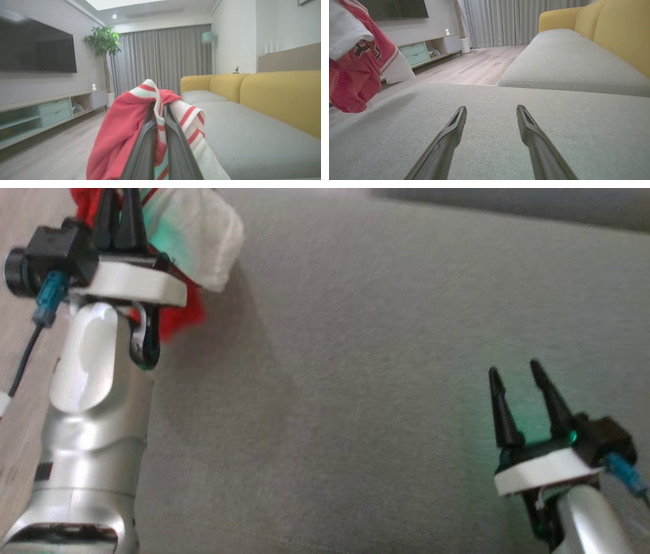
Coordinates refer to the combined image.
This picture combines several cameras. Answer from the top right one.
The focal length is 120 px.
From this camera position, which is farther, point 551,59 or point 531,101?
point 551,59

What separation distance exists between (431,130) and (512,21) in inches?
146.00

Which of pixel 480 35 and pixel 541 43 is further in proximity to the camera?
pixel 480 35

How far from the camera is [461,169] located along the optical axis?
0.162 m

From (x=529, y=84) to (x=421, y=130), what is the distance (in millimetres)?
403

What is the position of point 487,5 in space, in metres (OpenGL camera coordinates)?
(-0.057, 2.518, -3.238)

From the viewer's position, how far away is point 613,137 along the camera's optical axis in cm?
16.7

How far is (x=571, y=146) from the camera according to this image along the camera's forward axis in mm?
164

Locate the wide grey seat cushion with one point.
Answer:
(554, 140)

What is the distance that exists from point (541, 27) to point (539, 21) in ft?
0.406

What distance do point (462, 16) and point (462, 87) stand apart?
12.432 feet

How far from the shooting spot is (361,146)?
0.233 meters

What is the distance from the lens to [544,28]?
230.3cm

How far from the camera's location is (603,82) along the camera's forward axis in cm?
40.0

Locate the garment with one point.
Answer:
[354,75]

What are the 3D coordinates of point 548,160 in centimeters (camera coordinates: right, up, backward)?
(2.9, -3.0, -6.0)

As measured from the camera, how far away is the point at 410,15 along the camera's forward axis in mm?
2076

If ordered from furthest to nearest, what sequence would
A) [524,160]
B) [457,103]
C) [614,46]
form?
1. [614,46]
2. [457,103]
3. [524,160]

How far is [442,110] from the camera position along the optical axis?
29.2cm
